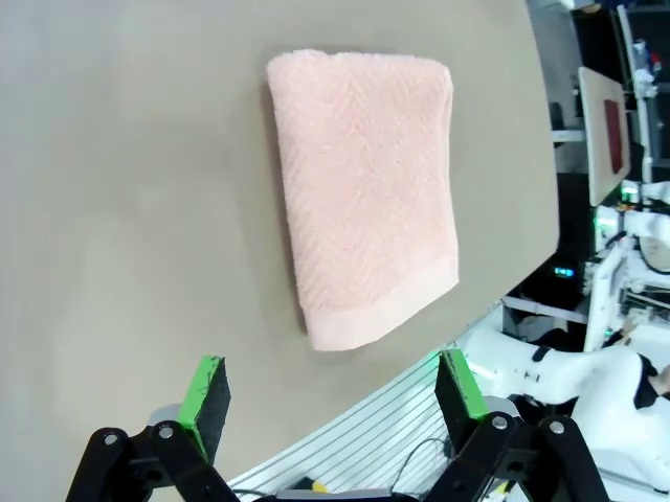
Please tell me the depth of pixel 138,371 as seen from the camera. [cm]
Around 27.1 cm.
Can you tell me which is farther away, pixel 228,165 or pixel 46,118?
My answer is pixel 228,165.
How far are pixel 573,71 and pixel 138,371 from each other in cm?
The distance is about 411.7 cm.
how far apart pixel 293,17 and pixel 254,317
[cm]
About 29.1 cm.
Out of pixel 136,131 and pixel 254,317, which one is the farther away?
I think pixel 254,317.
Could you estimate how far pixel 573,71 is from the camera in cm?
Estimated at 290.1 cm.
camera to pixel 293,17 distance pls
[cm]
31.9 cm, roughly.
